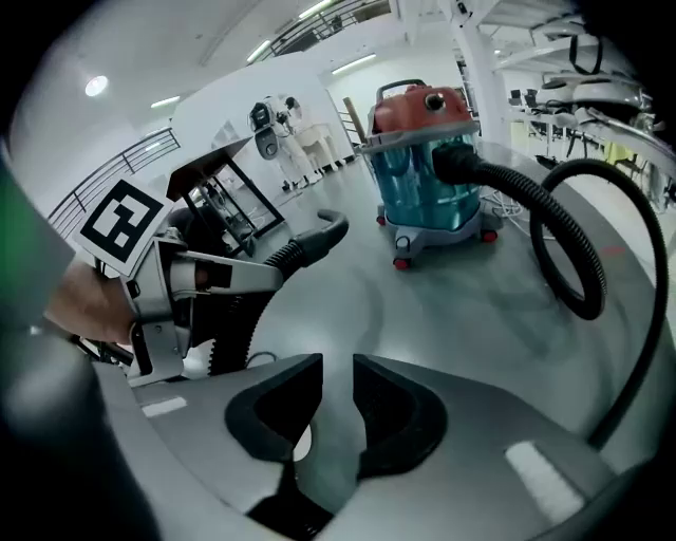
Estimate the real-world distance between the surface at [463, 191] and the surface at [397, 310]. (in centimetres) It comes to 34.7cm.
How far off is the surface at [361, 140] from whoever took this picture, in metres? 3.168m, roughly.
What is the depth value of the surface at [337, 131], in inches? Looks like 82.3in.
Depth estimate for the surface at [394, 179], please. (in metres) Its depth is about 0.367m.
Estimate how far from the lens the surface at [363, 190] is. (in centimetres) It's about 111.0cm away.
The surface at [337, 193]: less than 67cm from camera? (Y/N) N
